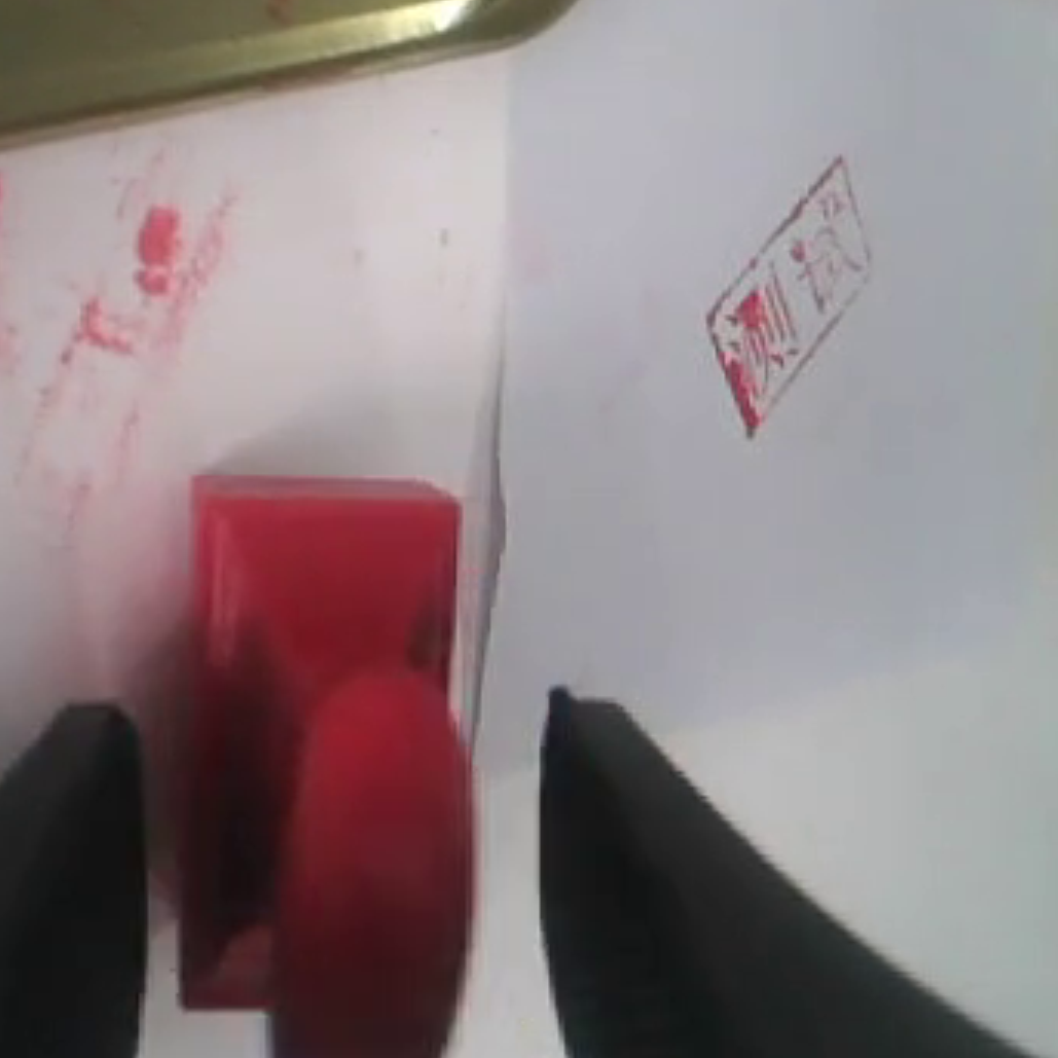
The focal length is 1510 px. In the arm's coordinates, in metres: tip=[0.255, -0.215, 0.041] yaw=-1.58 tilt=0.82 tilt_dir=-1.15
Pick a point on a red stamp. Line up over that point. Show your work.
Red stamp: pixel (794, 291)
Where the gripper would land: (174, 757)
Error right in the picture ≈ 0.106 m
Error up in the picture ≈ 0.043 m
Picture right, in the arm's axes = (cos(yaw), sin(yaw)) = (cos(-1.58), sin(-1.58)) = (-0.009, -1.000)
Picture up, in the arm's axes = (-sin(yaw), cos(yaw)) = (1.000, -0.009)
Move = error right × picture right + error up × picture up = 0.106 × (-0.009, -1.000) + 0.043 × (1.000, -0.009) = (0.042, -0.106) m
Goal = tip + move = (0.255, -0.215) + (0.042, -0.106) = (0.297, -0.321) m
Distance to move = √(0.042² + (-0.106)²) = 0.114 m
Lined up before the move (within 0.02 m)? 0.114 ≥ 0.02, so no
